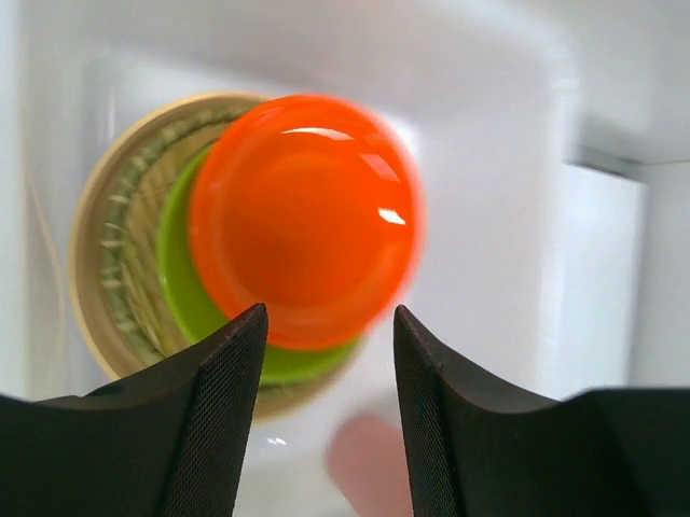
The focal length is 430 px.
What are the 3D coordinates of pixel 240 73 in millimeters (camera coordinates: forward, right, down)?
(262, -65, -117)

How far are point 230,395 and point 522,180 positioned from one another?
259 millimetres

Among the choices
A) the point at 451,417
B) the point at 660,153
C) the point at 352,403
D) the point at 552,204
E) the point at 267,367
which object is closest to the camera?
the point at 451,417

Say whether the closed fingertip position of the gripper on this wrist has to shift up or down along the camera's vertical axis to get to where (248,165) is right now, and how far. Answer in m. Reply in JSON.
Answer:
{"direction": "up", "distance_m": 0.069}

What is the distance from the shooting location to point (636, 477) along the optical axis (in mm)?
30

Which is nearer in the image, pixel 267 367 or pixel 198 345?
pixel 198 345

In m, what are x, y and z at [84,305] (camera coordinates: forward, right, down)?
(0.195, -0.121, 0.020)

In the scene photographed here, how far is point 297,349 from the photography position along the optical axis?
25.1cm

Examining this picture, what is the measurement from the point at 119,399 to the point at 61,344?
0.683ft

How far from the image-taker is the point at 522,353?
0.951 feet

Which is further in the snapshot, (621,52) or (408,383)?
(621,52)

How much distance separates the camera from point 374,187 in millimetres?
266

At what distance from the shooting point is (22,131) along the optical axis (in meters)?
0.216

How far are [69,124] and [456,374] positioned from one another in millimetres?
242

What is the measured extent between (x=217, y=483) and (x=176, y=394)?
0.031 m

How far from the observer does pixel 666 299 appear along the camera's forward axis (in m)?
0.607

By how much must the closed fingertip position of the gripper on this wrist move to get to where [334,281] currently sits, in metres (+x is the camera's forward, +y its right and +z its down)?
(0.119, 0.000, -0.005)

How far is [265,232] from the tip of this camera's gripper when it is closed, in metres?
0.102

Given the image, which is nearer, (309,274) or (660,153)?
(309,274)

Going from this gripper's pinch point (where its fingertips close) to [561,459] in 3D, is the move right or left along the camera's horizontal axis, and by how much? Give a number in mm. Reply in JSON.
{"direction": "right", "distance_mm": 26}

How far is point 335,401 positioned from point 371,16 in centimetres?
26.7

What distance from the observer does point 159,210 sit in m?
0.213

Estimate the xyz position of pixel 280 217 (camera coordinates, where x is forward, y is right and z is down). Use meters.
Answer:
(0.241, -0.036, -0.026)

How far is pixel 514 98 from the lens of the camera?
0.287 m

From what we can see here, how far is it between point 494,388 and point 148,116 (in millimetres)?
209

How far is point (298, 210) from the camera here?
24.7 cm

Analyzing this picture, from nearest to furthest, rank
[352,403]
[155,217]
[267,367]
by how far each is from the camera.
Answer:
[155,217]
[267,367]
[352,403]
